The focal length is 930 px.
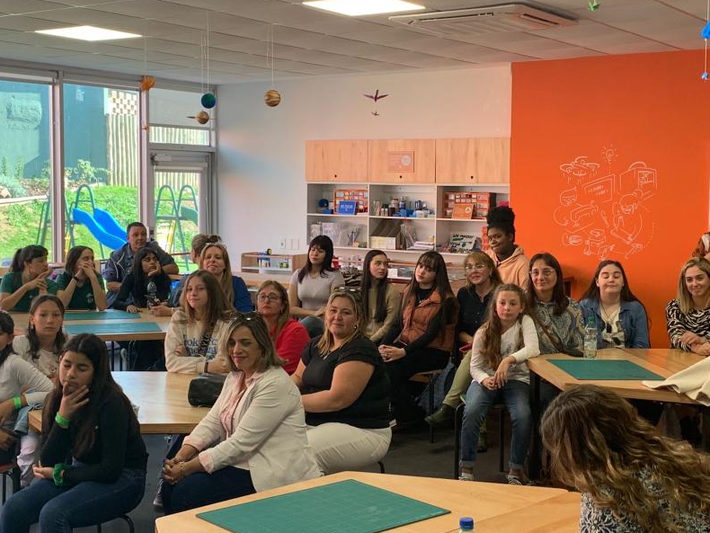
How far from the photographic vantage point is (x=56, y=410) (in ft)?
12.6

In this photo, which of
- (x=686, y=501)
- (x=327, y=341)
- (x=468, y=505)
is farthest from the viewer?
(x=327, y=341)

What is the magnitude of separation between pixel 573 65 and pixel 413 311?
3.82 metres

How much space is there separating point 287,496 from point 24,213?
801 cm

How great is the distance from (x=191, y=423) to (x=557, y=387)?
6.40 feet

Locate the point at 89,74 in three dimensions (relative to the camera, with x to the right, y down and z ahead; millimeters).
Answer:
(-3048, -2207, 10531)

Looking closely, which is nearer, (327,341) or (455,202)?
(327,341)

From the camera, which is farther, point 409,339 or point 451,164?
point 451,164

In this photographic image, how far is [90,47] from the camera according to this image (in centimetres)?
873

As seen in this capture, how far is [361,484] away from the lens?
3.18m

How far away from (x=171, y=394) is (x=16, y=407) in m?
0.76

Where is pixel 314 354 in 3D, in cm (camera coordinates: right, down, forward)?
(-21, 45, 470)

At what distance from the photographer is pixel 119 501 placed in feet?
12.2

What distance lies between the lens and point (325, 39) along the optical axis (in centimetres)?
811

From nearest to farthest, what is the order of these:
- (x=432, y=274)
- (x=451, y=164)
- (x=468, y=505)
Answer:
(x=468, y=505) → (x=432, y=274) → (x=451, y=164)

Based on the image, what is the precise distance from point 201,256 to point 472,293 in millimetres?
1937

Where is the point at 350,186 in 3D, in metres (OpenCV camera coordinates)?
(-0.05, -0.97, 11.19)

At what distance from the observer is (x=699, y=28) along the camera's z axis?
24.1 feet

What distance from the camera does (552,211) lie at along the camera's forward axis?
31.1ft

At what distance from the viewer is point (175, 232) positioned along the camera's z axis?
39.6 ft

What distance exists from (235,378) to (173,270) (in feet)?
13.6

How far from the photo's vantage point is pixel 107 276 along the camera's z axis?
8.37 meters

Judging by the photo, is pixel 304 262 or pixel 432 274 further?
pixel 304 262
